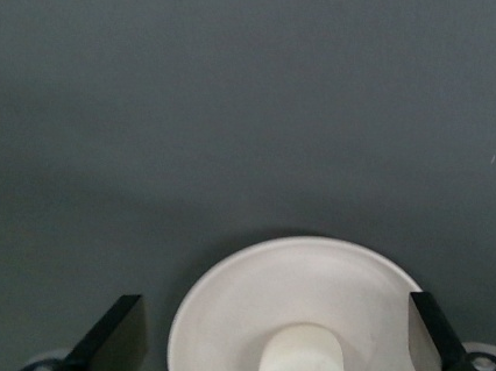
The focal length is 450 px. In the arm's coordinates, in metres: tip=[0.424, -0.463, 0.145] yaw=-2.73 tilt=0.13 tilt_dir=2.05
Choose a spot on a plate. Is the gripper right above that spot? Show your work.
Plate: at (222, 334)
Where the gripper would land: (290, 189)
Offset right in the image ≈ -0.055 m
Offset up in the image ≈ -0.110 m
Image right, in the arm's axes = (cos(yaw), sin(yaw)) = (cos(-2.73), sin(-2.73)) = (-0.916, -0.400)
Image up, in the arm's axes = (-sin(yaw), cos(yaw)) = (0.400, -0.916)
Move = offset right * image right + offset up * image up = -0.055 * (-0.916, -0.400) + (-0.110) * (0.400, -0.916) = (0.006, 0.123) m
New position = tip + move = (0.424, -0.463) + (0.006, 0.123) = (0.430, -0.340) m
Length of the move = sqrt(0.006^2 + 0.123^2) = 0.123 m
Lined up (within 0.02 m)? 0.123 >= 0.02, so no
